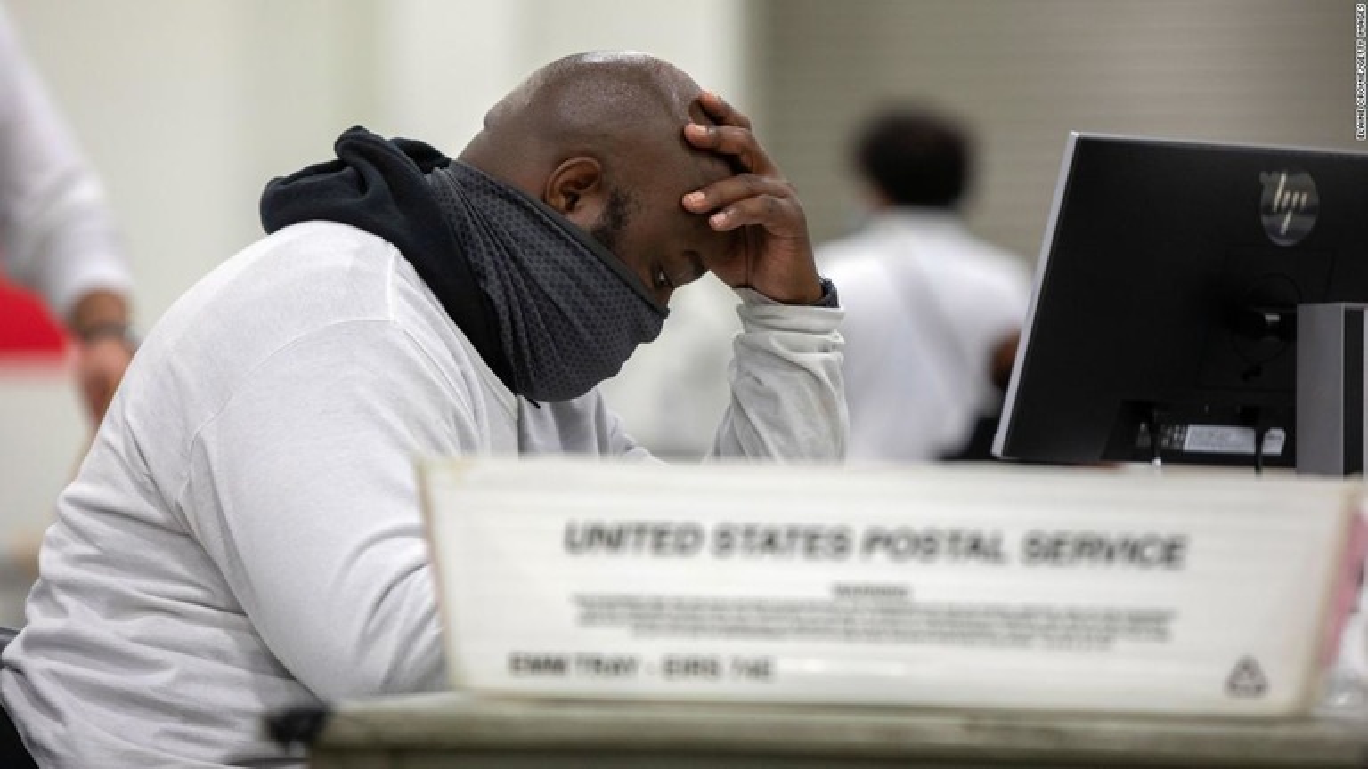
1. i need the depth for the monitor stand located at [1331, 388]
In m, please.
~3.057 m
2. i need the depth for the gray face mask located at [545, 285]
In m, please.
~3.061 m
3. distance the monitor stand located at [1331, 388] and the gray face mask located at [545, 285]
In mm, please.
~810 mm
